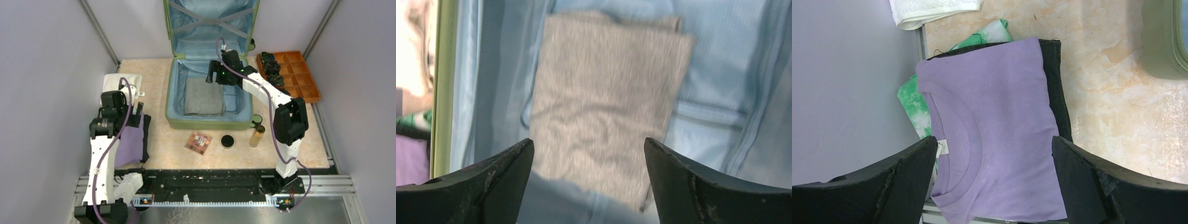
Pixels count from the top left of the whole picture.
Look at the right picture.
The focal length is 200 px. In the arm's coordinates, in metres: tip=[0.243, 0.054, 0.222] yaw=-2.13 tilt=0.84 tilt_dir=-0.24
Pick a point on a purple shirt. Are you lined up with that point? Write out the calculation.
Purple shirt: pixel (992, 93)
Spot straight below the gripper: (1025, 118)
Error right in the picture ≈ -0.048 m
Error up in the picture ≈ 0.033 m
Picture right, in the arm's axes = (cos(yaw), sin(yaw)) = (cos(-2.13), sin(-2.13)) = (-0.531, -0.848)
Picture up, in the arm's axes = (-sin(yaw), cos(yaw)) = (0.848, -0.531)
Move = error right · picture right + error up · picture up = -0.048 · (-0.531, -0.848) + 0.033 · (0.848, -0.531) = (0.053, 0.023) m
New position = tip + move = (0.243, 0.054) + (0.053, 0.023) = (0.296, 0.077) m
Length of the move = √(0.053² + 0.023²) = 0.058 m
Lined up (within 0.02 m)? 0.058 ≥ 0.02, so no
